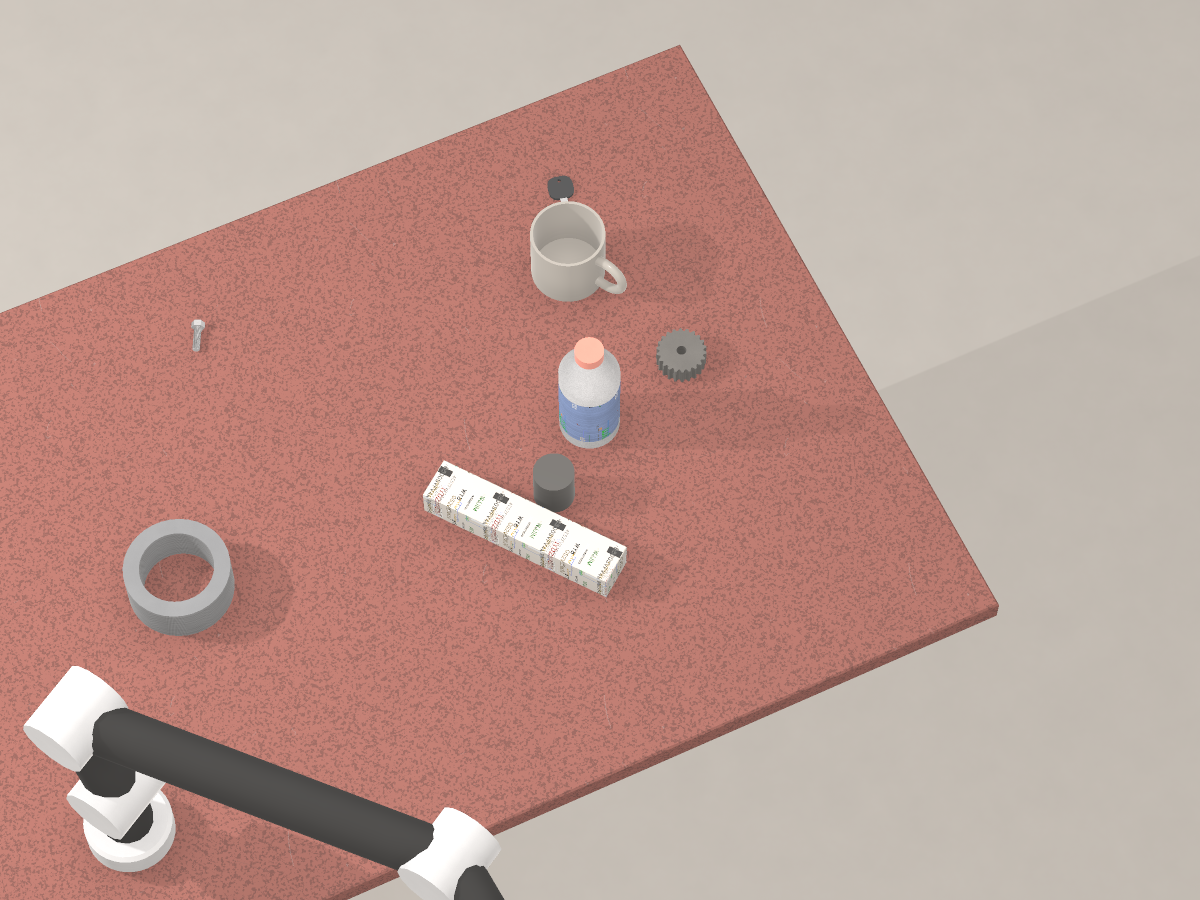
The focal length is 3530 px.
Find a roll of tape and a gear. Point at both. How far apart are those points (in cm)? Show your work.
Roll of tape: pixel (167, 545), depth ≈ 358.7 cm
Gear: pixel (681, 355), depth ≈ 369.0 cm
Difference in the image plane ≈ 56.1 cm
Depth difference = 369.0 − 358.7 = 10.3 cm
Straight-line distance = √(difference in the image plane² + depth difference²) = √(56.1² + 10.3²) = 57.0 cm
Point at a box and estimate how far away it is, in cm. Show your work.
Position in the image: (525, 528)
Opposite edges: (430, 482), (619, 573)
Size in the image = √((619 − 430)² + (573 − 482)²) = 210 px
Real size ≈ 21.8 cm
Distance from the camera = focal length × real size ÷ size in the image = 3530 × 21.8 ÷ 210 = 366.4 cm
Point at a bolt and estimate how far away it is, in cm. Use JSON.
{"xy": [197, 333], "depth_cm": 371.5}
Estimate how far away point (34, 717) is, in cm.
323.2
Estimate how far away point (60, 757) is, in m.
3.25
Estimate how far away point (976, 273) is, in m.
4.53
